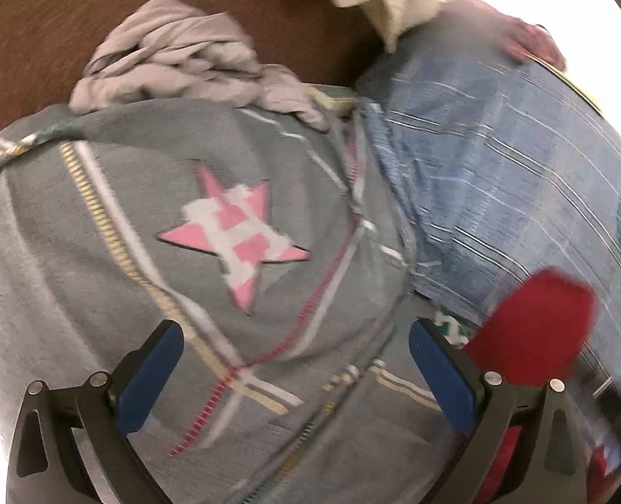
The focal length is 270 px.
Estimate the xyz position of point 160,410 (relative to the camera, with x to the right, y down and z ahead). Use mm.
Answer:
(-69, 76, 96)

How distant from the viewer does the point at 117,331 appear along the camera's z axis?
0.095 meters

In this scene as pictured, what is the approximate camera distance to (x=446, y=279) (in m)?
0.360

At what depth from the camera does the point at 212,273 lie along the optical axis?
0.141m

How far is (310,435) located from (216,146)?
223 millimetres

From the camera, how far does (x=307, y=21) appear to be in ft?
0.986

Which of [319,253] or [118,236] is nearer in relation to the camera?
[118,236]

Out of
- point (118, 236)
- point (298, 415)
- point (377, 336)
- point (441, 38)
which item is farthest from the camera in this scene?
point (441, 38)

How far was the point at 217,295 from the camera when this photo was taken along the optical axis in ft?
0.457

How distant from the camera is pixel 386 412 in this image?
0.670 feet

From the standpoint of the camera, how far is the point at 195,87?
0.193 m

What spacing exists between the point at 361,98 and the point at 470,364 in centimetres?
37.8

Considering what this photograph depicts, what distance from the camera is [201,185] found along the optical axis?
152 millimetres

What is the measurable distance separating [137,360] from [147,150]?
12.2 cm

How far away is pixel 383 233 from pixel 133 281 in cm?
23.3

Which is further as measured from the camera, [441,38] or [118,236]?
[441,38]

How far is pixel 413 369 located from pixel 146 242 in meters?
0.270

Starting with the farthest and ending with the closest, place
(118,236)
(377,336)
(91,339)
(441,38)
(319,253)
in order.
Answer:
(441,38), (377,336), (319,253), (118,236), (91,339)

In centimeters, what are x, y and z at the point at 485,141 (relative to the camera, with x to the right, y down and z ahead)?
(24.5, -15.0, 29.2)

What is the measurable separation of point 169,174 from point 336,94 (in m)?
0.302

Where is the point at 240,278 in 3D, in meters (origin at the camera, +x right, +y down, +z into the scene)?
(-0.041, 0.016, 0.154)

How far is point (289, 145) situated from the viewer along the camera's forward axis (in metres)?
0.240

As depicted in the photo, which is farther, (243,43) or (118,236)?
(243,43)
